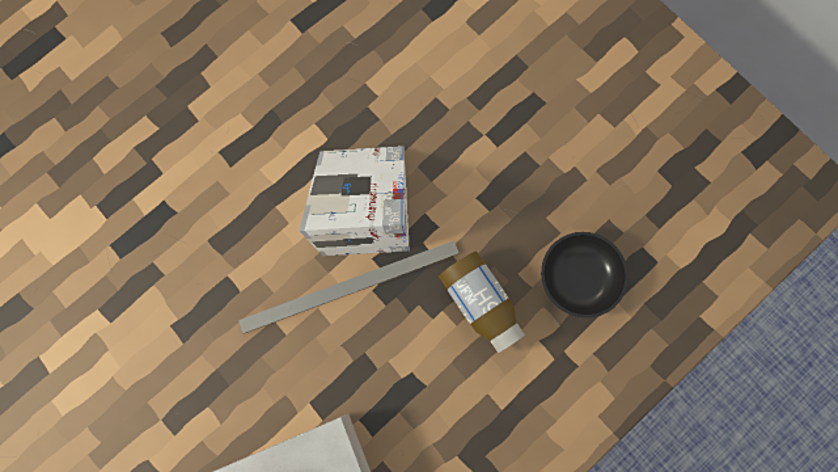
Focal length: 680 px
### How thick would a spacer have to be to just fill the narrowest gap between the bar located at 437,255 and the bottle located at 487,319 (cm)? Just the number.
1.0

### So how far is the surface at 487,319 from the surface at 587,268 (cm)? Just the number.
12.0

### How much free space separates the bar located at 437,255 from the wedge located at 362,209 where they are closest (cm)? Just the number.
0.6

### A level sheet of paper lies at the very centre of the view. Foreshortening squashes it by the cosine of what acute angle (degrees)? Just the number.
11

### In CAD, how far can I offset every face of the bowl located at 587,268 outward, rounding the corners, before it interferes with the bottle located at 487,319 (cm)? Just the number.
3.3

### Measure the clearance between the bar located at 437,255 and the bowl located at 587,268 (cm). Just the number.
8.1

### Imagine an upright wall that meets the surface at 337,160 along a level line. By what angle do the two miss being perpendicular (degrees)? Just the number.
49

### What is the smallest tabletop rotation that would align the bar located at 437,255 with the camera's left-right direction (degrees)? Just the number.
20

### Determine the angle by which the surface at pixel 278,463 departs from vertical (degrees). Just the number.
90

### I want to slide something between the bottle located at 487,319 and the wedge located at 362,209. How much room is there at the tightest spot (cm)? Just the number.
4.0

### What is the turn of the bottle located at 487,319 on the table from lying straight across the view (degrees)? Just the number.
57

